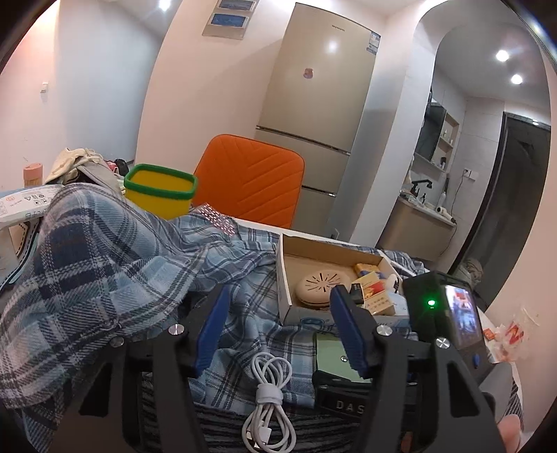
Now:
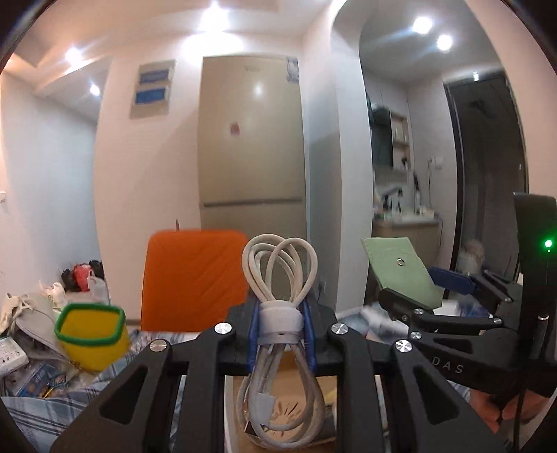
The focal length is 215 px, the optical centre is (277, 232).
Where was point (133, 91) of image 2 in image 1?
[212, 11]
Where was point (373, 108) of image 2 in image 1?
[432, 104]
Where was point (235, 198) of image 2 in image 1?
[290, 130]
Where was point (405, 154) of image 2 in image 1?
[446, 155]
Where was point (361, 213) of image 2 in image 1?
[391, 185]
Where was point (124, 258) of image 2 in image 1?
[159, 158]
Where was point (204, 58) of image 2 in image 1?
[297, 3]
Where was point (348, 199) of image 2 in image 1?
[384, 169]
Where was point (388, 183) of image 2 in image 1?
[422, 173]
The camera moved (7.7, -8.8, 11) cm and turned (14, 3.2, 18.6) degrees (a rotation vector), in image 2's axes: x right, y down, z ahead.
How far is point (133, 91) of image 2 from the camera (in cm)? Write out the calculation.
Match in image 1: (212, 11)
Lens distortion: too large to triangulate
Depth ≈ 108.8 cm
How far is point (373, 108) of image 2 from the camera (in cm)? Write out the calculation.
Match in image 1: (432, 104)
Lens distortion: too large to triangulate
Depth ≈ 156.7 cm
